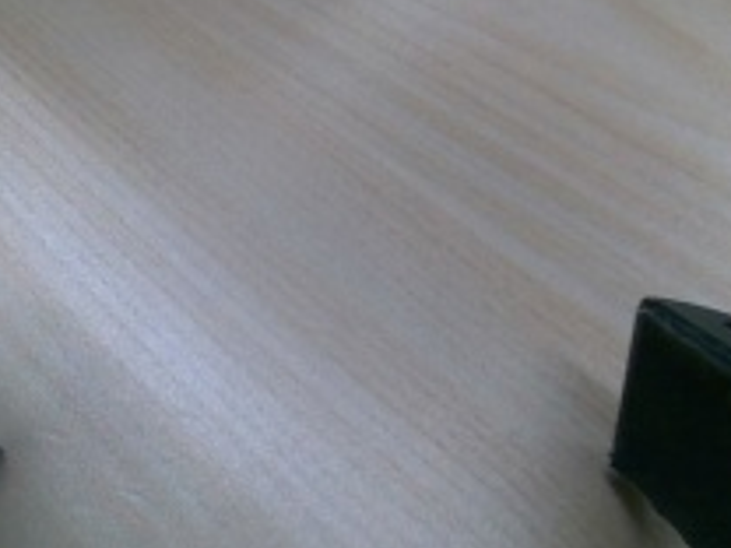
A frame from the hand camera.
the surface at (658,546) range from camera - 3.9in.
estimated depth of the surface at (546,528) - 3.9in.
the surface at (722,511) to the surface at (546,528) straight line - 0.9in.
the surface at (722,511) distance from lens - 3.1in.
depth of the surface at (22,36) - 5.0in.
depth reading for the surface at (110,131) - 4.7in.
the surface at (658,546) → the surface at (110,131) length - 3.8in.
